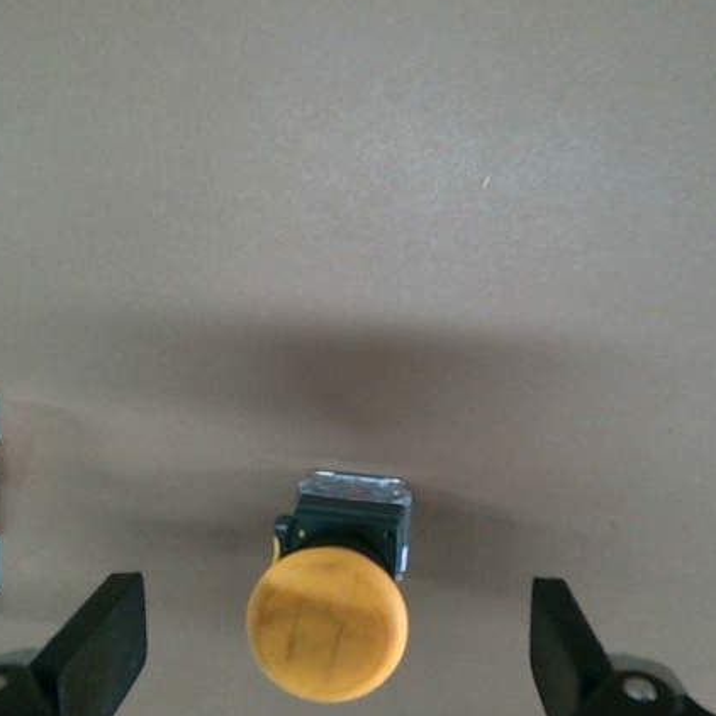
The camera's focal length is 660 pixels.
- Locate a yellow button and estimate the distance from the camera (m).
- (328, 621), 0.15 meters
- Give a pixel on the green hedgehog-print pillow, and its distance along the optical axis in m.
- No green hedgehog-print pillow in view, so I can't say.
